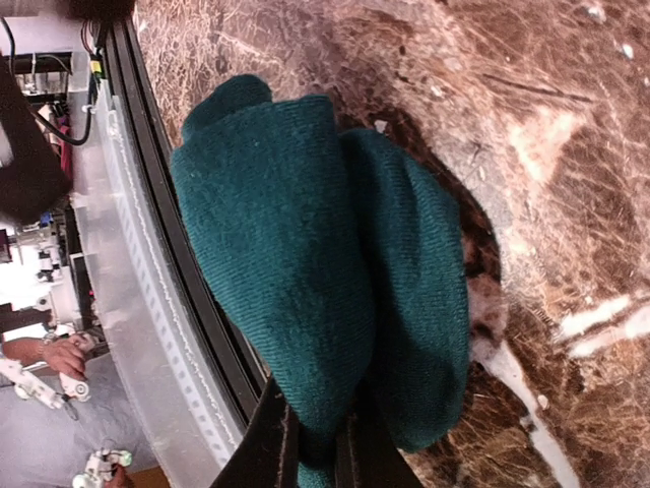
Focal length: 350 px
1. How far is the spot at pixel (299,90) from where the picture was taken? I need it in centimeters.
9.2cm.
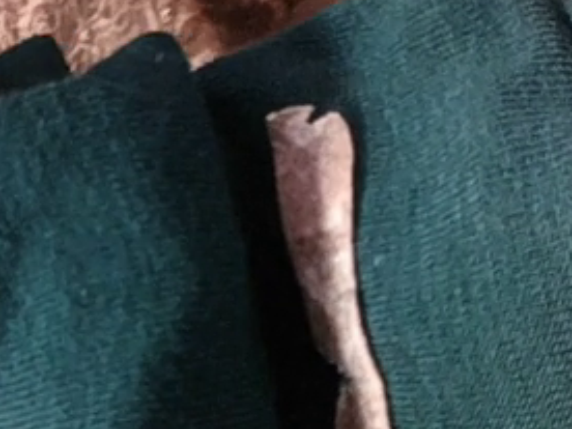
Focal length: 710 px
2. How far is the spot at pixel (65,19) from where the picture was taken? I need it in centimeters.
13.7cm.
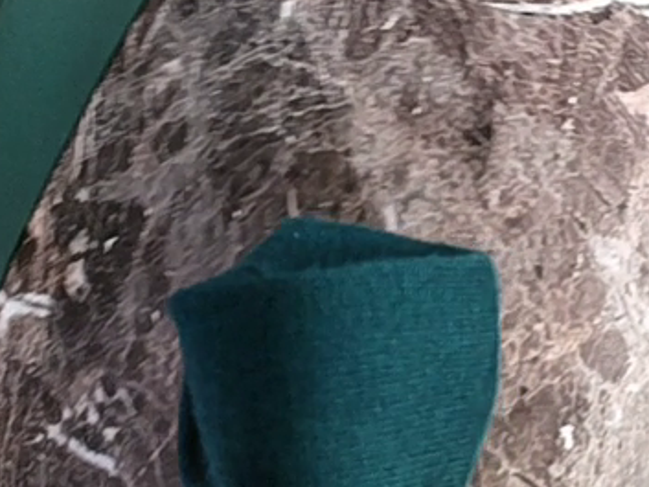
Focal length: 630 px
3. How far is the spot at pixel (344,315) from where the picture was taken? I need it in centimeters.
7.0cm.
